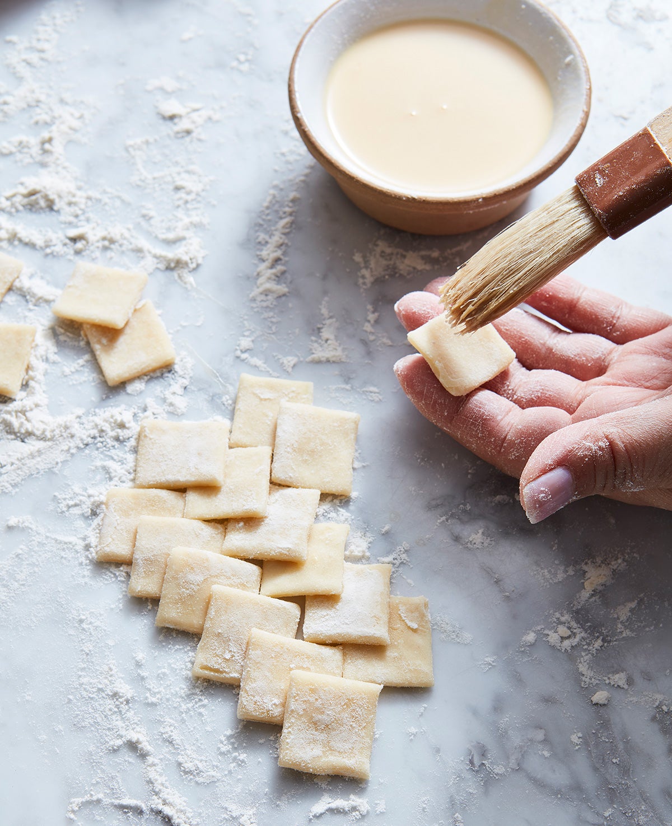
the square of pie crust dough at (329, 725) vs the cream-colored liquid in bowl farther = The cream-colored liquid in bowl
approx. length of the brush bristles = 5.0cm
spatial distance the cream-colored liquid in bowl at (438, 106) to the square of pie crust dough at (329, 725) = 20.2cm
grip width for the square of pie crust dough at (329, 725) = 2.8cm
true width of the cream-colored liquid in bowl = 7.6cm
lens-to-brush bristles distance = 30.4cm
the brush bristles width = 1.9cm
